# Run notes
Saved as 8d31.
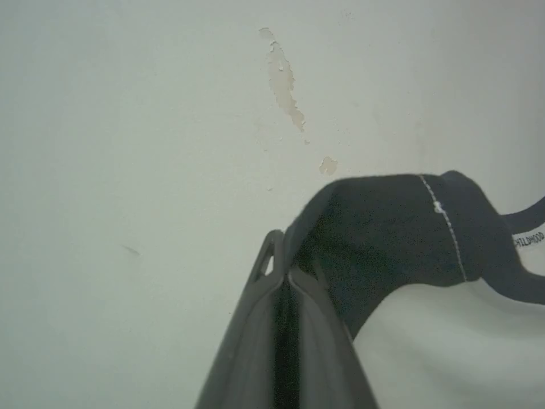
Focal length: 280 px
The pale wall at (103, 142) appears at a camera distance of 22.8 centimetres.
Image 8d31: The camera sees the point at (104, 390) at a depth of 23.8 centimetres.
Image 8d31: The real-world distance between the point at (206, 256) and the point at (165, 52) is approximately 17.4 centimetres.
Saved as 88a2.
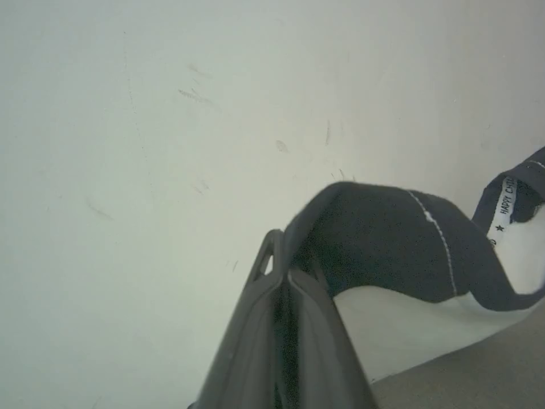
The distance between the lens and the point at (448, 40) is 34.2 centimetres.
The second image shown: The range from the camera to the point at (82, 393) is 32.4 centimetres.
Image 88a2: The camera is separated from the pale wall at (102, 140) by 26.1 centimetres.
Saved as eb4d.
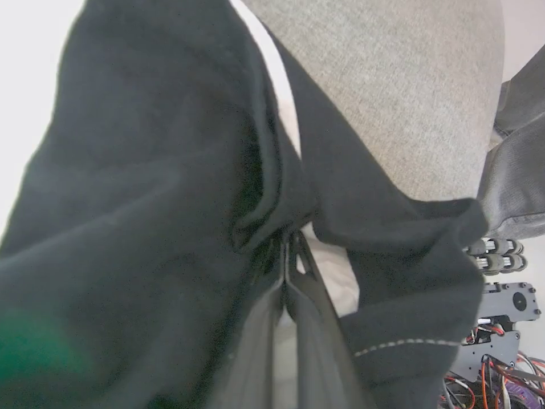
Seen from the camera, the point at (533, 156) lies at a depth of 44.2 centimetres.
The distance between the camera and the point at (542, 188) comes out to 43.6 centimetres.
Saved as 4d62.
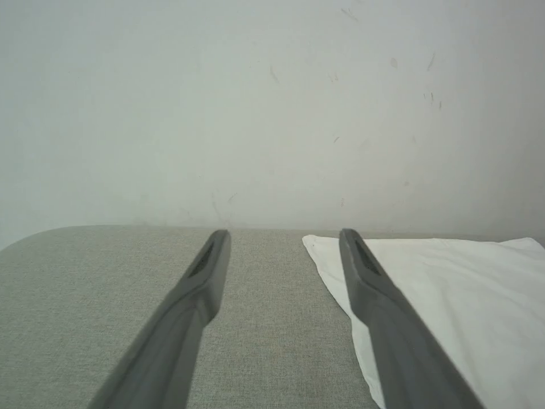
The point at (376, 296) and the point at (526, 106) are 60.9 centimetres apart.
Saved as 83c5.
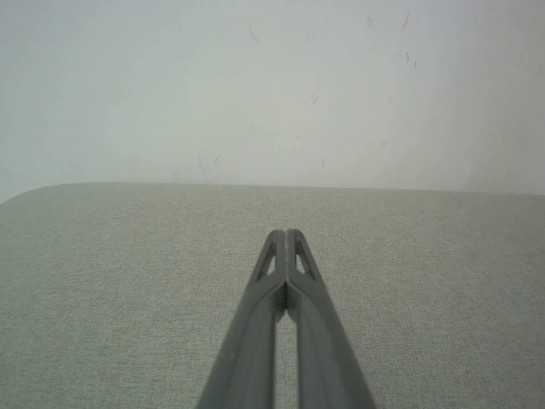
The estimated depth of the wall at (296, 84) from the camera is 50.7 centimetres.
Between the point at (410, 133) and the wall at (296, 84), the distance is 25.2 centimetres.
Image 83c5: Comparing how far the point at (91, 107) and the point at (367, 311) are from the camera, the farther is the point at (91, 107).
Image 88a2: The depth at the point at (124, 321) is 31.4 centimetres.
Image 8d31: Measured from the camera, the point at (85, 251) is 22.9 centimetres away.
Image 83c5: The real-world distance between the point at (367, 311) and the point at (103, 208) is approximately 35.7 centimetres.
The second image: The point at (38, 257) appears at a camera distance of 27.1 centimetres.
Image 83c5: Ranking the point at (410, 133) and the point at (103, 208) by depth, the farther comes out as the point at (410, 133).
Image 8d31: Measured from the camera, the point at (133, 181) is 23.2 centimetres away.
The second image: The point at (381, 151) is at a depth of 35.4 centimetres.
